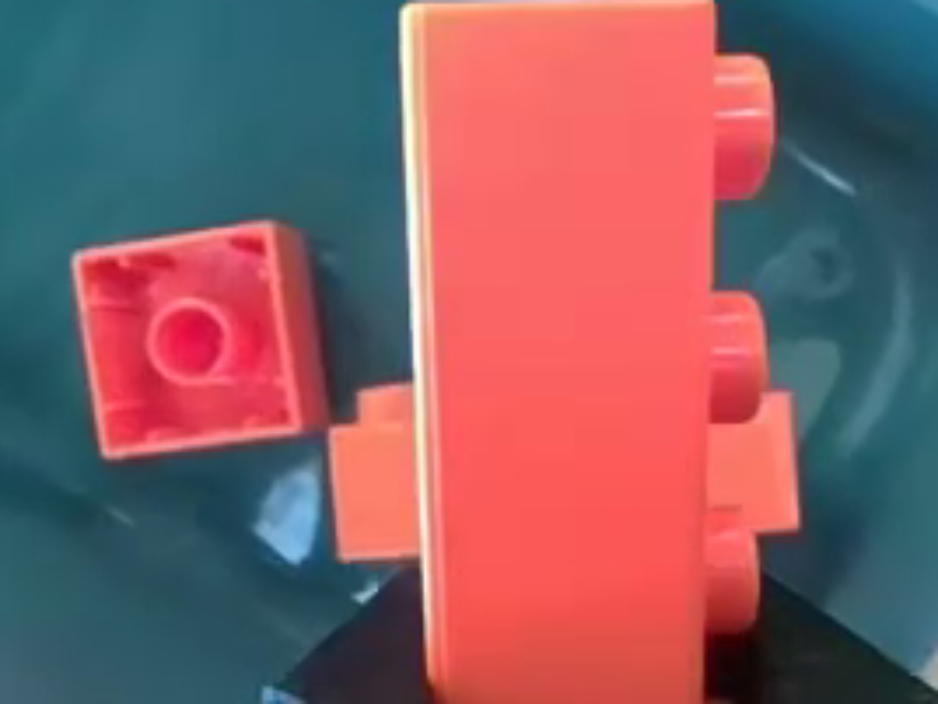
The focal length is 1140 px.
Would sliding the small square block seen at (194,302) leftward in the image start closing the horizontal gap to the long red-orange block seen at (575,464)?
no
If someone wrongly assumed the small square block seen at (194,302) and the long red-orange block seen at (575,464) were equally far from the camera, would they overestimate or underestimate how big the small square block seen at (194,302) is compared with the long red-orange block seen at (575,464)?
underestimate
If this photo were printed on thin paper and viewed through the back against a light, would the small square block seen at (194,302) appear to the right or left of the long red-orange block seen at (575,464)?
right
